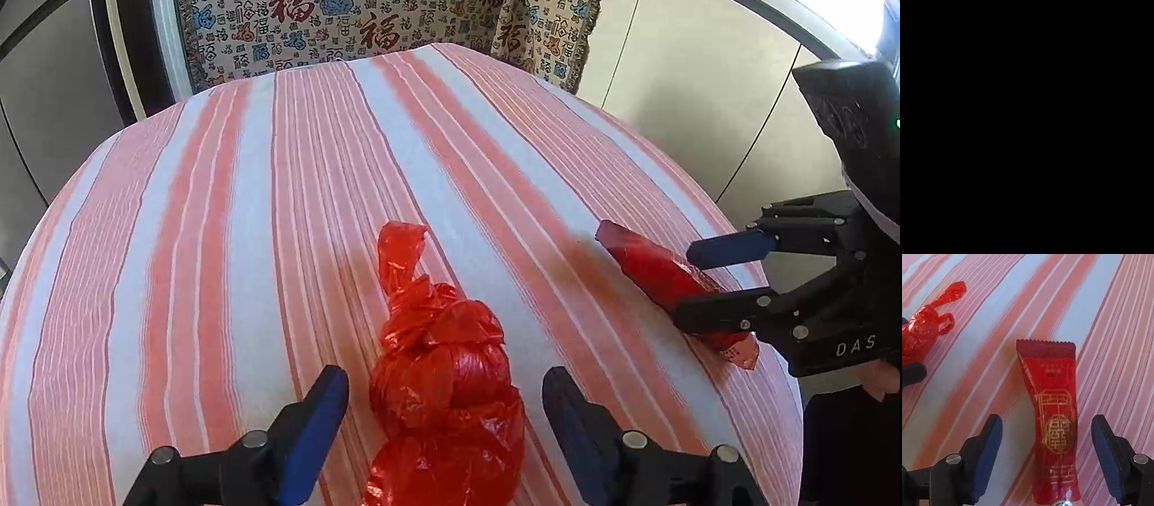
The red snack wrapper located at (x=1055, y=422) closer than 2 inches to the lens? no
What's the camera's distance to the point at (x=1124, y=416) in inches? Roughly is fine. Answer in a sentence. The point at (x=1124, y=416) sits about 5 inches away.
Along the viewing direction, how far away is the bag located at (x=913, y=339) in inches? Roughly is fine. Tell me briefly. 6 inches, roughly.
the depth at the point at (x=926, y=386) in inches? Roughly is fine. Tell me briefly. Depth: 7 inches.
